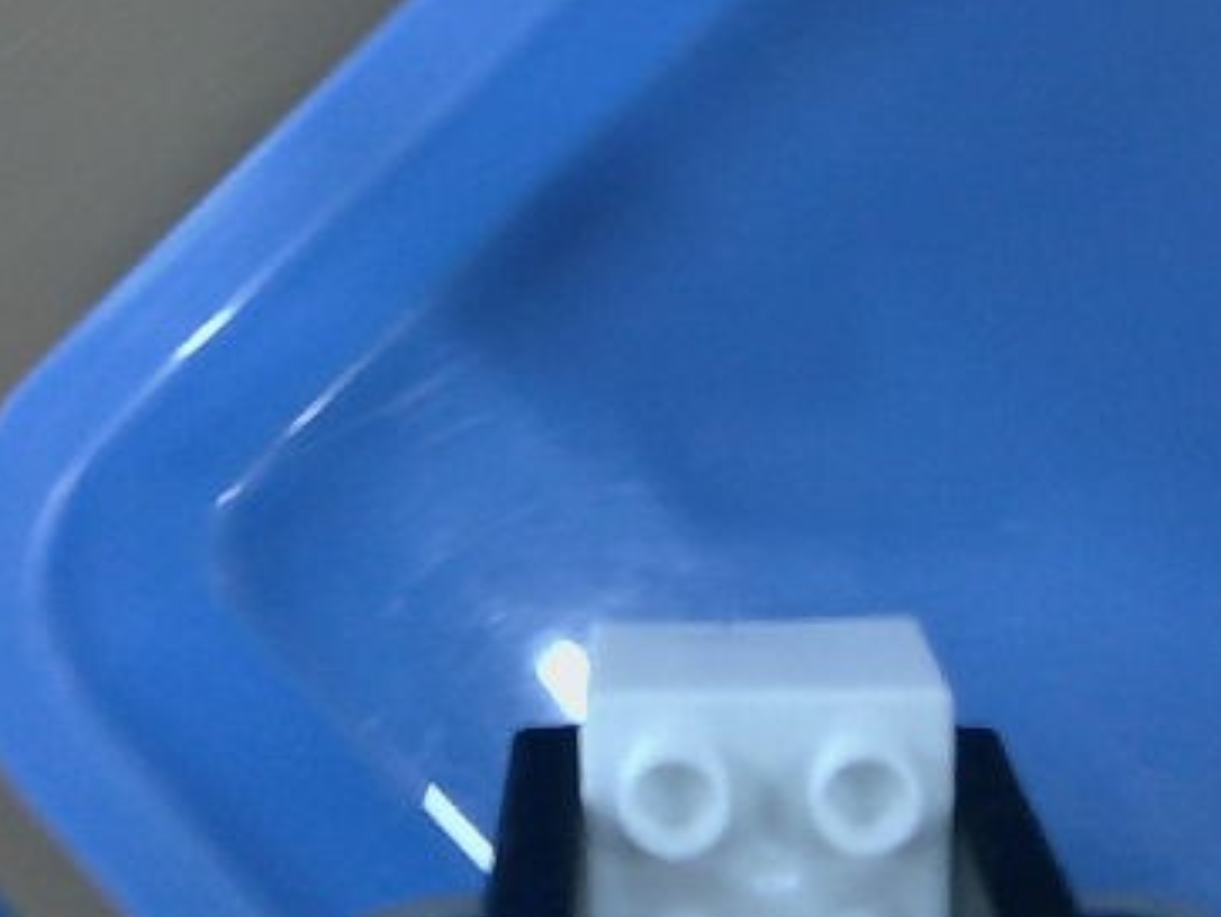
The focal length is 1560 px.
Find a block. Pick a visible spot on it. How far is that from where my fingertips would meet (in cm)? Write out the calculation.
Where the fingertips would meet: pixel (770, 806), depth ≈ 16.0 cm
Block: pixel (763, 760), depth ≈ 13.3 cm
Forward = object depth - fingertip depth = 13.3 - 16.0 = -2.7 cm
Right of the fingertips ≈ -0.3 cm
Down from the fingertips ≈ -1.4 cm
Straight-line distance = sqrt(forward^2 + right^2 + down^2) = sqrt((-2.7)^2 + (-0.3)^2 + (-1.4)^2) = 3.1 cm
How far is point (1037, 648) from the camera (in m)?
0.220
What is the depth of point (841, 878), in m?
0.133
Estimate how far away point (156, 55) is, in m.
0.231
